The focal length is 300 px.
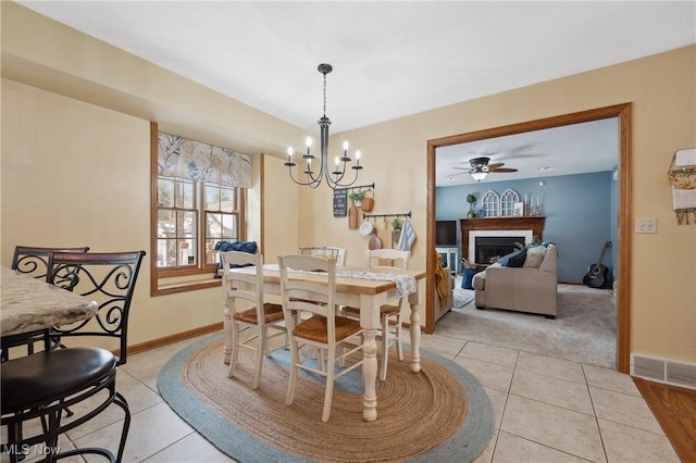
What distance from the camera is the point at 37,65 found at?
2.04 m

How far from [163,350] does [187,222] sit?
4.82 ft

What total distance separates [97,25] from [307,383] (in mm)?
2911

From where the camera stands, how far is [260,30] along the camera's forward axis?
2135 millimetres

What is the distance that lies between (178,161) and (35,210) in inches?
51.7

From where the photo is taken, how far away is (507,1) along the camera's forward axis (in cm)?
187

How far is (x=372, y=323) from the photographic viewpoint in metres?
1.75

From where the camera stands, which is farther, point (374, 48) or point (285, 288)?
point (374, 48)

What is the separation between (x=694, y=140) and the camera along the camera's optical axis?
2211mm

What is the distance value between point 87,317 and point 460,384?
223cm

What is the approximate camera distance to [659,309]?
91.0 inches

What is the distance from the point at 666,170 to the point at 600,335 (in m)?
1.88

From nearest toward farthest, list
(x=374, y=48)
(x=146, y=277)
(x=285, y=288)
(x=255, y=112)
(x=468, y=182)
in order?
(x=285, y=288) → (x=374, y=48) → (x=146, y=277) → (x=255, y=112) → (x=468, y=182)

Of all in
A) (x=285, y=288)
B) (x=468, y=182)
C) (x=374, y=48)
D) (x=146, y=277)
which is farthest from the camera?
(x=468, y=182)

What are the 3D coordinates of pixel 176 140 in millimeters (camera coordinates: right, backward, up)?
(-1857, -3299, 984)

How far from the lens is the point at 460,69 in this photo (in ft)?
8.52

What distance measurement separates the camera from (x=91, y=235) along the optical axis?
8.29 ft

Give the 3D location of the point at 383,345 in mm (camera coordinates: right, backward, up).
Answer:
(254, -2186, -816)

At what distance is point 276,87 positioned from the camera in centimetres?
294

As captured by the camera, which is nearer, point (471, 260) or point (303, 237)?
point (303, 237)

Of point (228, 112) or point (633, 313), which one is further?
point (228, 112)

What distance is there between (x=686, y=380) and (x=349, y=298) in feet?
8.37

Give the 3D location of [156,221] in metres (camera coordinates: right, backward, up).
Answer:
(-1.83, -2.91, 0.10)
